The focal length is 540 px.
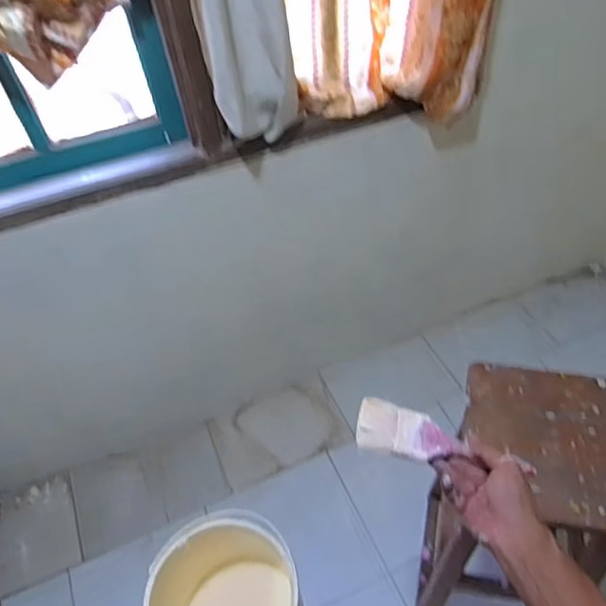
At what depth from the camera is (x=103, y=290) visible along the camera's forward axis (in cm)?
144.8

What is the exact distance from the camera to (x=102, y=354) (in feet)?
4.961

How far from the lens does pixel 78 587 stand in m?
1.328

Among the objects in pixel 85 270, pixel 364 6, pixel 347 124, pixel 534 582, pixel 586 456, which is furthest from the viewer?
pixel 85 270

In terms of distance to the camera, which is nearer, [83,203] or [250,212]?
[83,203]

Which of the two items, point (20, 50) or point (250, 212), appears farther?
point (250, 212)

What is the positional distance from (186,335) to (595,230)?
1297mm

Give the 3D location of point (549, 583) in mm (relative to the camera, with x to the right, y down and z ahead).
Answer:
(225, 256, 477)

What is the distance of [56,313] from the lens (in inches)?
55.86

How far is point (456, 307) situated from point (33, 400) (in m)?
1.231

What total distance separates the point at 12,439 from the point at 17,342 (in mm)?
278

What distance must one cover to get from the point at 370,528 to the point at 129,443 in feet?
2.386

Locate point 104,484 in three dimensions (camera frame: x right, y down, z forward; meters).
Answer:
(-0.561, 0.514, 1.534)

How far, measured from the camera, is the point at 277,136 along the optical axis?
3.688 feet

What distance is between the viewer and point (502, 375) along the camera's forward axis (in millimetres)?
928

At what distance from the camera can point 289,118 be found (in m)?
1.105

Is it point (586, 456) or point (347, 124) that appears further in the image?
point (347, 124)

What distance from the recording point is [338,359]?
1.622 metres

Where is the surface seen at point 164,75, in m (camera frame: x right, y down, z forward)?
(-0.264, -0.433, 1.074)

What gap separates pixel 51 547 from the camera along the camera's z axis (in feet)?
4.621

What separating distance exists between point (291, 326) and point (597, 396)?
899 millimetres

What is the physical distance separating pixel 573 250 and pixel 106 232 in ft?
4.681

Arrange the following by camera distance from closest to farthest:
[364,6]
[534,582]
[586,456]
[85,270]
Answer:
[534,582] → [586,456] → [364,6] → [85,270]
